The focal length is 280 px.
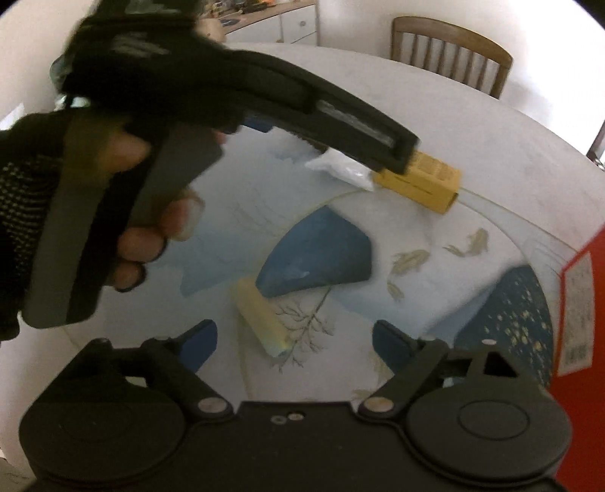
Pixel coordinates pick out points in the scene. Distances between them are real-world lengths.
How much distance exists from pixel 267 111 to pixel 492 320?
200 millimetres

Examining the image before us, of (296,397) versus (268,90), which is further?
(296,397)

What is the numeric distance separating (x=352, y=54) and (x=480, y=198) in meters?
0.383

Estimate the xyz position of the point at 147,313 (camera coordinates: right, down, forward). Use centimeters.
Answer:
(-11.3, 4.1, 18.8)

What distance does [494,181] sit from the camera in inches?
9.48

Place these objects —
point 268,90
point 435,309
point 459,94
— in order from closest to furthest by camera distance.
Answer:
point 268,90 < point 435,309 < point 459,94

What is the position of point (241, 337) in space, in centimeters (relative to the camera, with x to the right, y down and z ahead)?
(-3.7, 5.1, 17.8)

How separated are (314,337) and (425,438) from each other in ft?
0.439

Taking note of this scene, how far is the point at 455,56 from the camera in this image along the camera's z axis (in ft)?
2.326

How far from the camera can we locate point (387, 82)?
351 millimetres

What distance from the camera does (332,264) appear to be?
0.201 m

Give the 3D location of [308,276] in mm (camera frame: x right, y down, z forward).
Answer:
(8, 12, 197)

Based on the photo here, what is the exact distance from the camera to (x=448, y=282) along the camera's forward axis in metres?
0.188

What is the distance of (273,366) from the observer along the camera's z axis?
0.546 feet

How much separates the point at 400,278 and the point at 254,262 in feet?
0.351

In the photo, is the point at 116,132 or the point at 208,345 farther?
the point at 208,345

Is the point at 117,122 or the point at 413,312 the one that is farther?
the point at 413,312

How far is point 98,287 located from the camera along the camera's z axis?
111 mm

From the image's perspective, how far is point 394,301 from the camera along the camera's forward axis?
0.184 m

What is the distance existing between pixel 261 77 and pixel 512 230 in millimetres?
253

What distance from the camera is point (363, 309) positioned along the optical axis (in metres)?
0.183

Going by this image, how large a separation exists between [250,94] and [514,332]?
22.8 cm

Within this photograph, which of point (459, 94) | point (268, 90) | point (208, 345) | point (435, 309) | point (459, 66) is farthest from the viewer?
point (459, 66)
